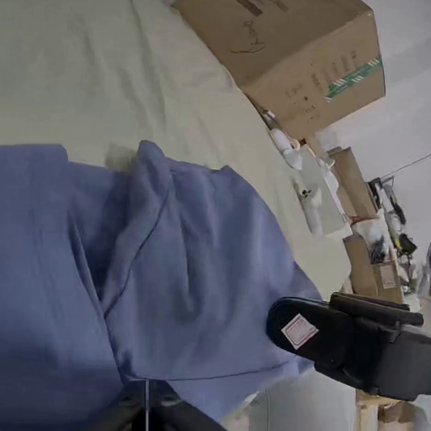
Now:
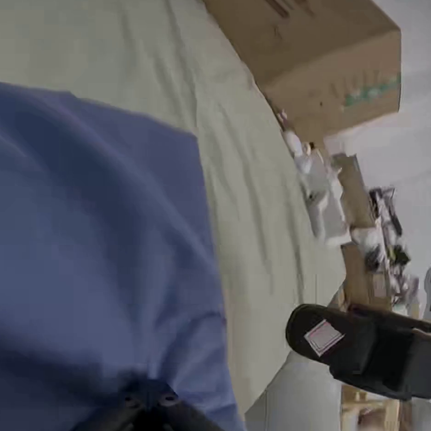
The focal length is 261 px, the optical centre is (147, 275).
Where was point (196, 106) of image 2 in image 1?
[167, 114]
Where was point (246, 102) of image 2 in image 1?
[224, 105]
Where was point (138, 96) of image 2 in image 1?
[102, 110]
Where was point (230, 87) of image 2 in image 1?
[207, 92]
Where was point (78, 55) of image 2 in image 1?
[39, 79]
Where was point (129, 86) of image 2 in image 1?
[92, 102]
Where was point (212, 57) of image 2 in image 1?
[186, 64]
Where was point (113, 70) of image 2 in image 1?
[75, 89]
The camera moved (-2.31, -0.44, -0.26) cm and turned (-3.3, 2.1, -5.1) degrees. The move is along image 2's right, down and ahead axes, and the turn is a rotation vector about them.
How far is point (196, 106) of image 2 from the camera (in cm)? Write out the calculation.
Same point in image 1: (167, 114)
Lens distortion: too large to triangulate
Depth ≈ 22.7 cm
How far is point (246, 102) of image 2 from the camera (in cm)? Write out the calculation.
Same point in image 1: (224, 105)
Lens distortion: too large to triangulate
Depth ≈ 36.1 cm
